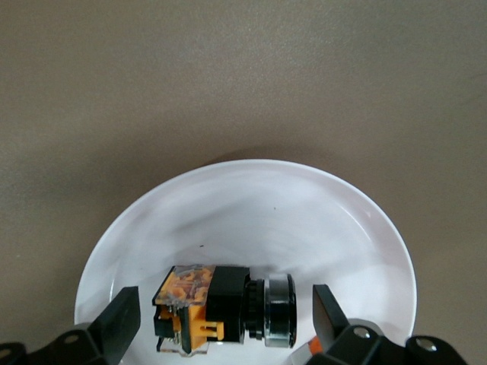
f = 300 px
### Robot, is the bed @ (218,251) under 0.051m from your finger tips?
Not in frame

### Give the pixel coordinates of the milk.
Not in frame

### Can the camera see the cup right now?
No

